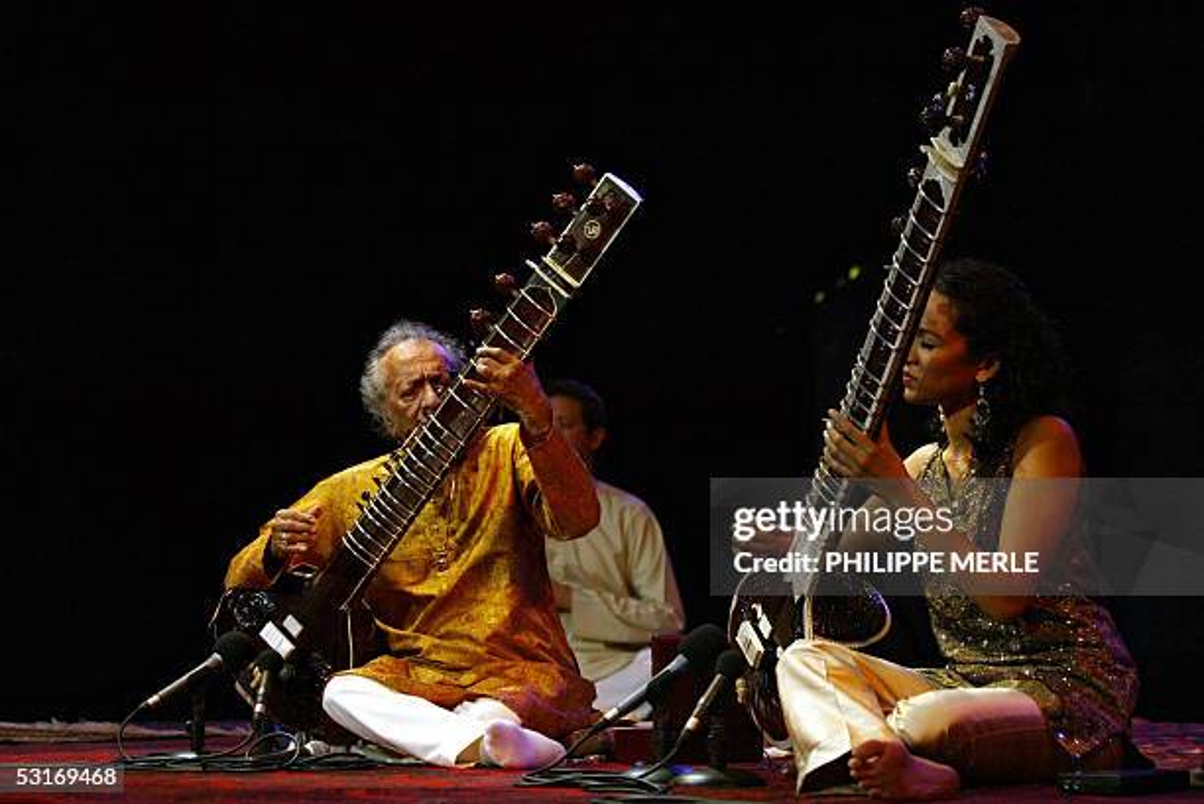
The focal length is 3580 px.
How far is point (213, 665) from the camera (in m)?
8.031
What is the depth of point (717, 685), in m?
6.797
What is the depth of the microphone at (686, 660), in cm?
684.8
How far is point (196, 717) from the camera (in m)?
8.820
